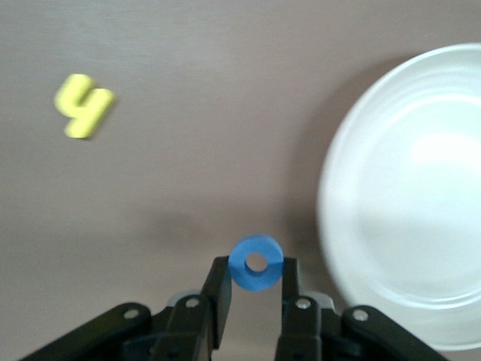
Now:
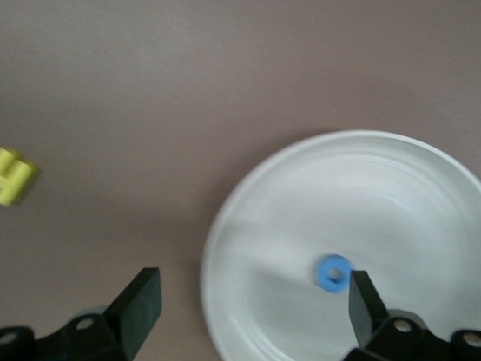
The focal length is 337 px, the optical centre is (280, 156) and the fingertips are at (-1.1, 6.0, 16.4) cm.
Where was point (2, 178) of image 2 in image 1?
[78, 107]
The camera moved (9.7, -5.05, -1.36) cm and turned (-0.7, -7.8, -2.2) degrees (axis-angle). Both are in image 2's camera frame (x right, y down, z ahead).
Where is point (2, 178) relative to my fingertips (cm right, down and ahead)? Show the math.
Same point in image 1: (78, 107)
Lens distortion: small
Without the rotation = (78, 107) rotated by (0.7, 7.8, 2.2) degrees = (138, 100)
Parallax in x = 138 - 2 = 136 px
Pixels from centre = 138 - 280 = -142 px
Depth = (focal length × move right - pixels from centre × move ahead) / parallax = (337 × 9.7 - (-142) × (-1.36)) / 136 = (3268.9 - 193.12) / 136 = 3075.78 / 136 = 22.6 cm
Right of the camera ≈ -18.8 cm
Down from the camera ≈ 1.5 cm
Offset = (right, down, depth) - fingertips = (-18.8, 1.5, 22.6) - (-1.1, 6.0, 16.4) = (-17.7, -4.5, 6.2) cm
Between the fingers? no
